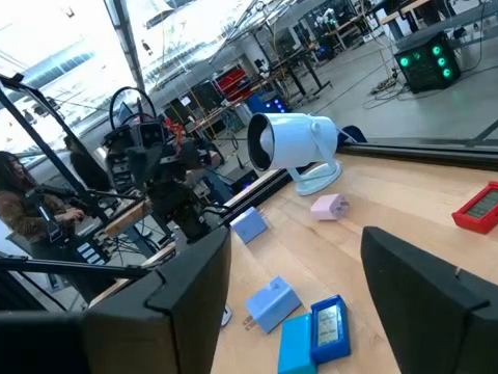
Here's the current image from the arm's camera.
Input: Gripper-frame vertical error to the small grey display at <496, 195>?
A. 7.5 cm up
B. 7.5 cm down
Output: B. 7.5 cm down
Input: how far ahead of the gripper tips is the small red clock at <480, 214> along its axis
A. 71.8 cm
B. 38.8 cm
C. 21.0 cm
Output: C. 21.0 cm
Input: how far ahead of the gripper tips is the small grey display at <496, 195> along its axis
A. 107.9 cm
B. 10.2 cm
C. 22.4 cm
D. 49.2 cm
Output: C. 22.4 cm
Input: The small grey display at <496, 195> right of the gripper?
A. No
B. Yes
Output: B. Yes
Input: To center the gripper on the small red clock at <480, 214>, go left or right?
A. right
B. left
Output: A. right
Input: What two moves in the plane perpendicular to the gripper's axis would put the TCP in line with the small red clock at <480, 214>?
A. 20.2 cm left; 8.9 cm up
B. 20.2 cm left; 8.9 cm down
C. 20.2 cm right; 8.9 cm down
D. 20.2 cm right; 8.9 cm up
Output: C. 20.2 cm right; 8.9 cm down
